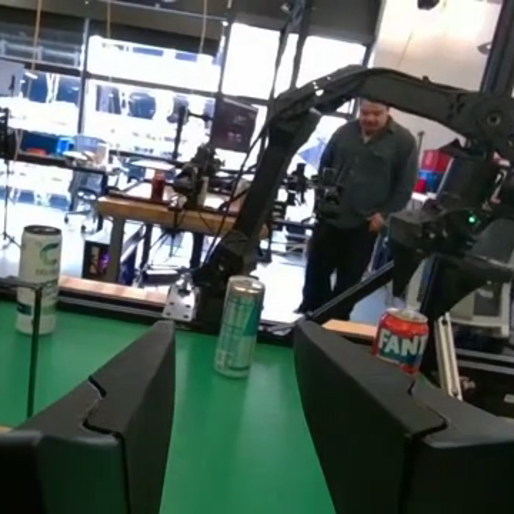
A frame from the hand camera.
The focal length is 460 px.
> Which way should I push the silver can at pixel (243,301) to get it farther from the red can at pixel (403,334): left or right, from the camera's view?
Left.
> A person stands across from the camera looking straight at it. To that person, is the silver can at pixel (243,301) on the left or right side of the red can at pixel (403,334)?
Right.
